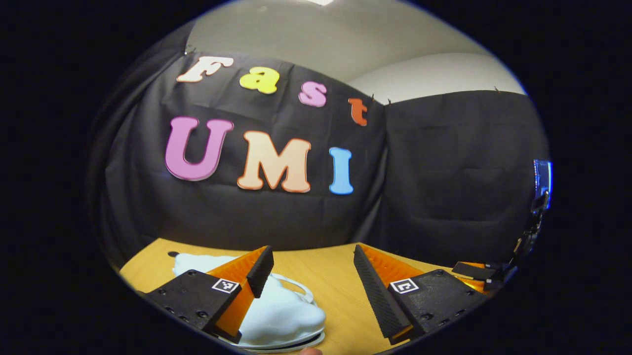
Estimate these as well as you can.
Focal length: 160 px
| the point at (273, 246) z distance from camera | 68 cm |
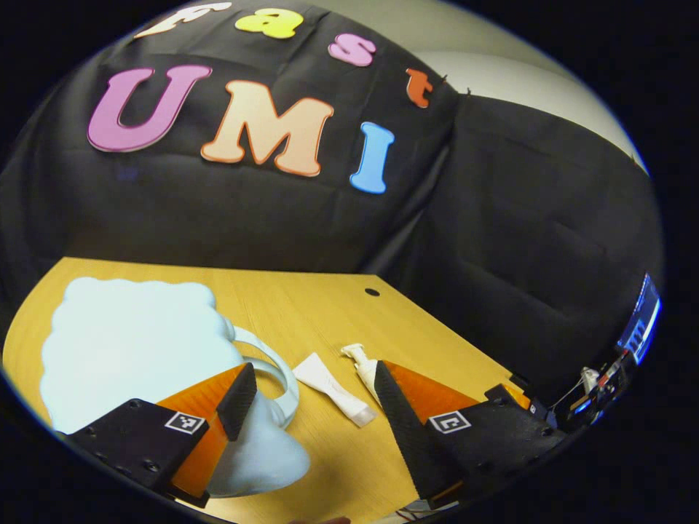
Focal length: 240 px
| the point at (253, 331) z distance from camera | 37 cm |
